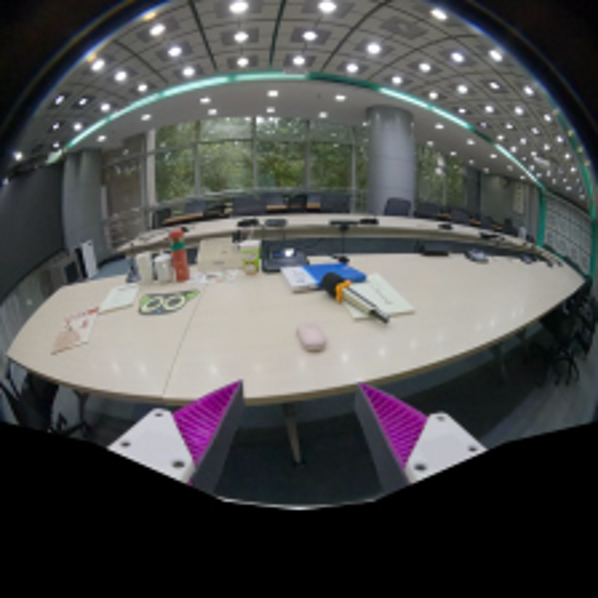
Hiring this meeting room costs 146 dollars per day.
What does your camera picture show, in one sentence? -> It shows a conference room with a pale table scattered with papers and small items, seen from behind a two-fingered gripper.
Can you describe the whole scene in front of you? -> I'm looking through a wide fisheye view at a large meeting room with long, pale wooden tables, many round ceiling lights and big windows with trees outside. The nearest table holds a red bottle, papers, a blue folder-like item, a black and orange object and a small pale pink rounded object. Two gripper fingers with purple ridged inner faces reach in from the bottom.
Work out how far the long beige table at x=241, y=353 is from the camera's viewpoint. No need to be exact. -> about 0.52 metres
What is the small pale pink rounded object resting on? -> It is resting on the pale wooden table.
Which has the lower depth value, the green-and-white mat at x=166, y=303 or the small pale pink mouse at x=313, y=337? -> the small pale pink mouse
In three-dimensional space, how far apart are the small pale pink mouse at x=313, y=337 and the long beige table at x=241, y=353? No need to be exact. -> about 0.17 metres
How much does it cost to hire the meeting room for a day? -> 146 dollars
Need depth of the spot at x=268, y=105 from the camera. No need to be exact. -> about 3.48 metres
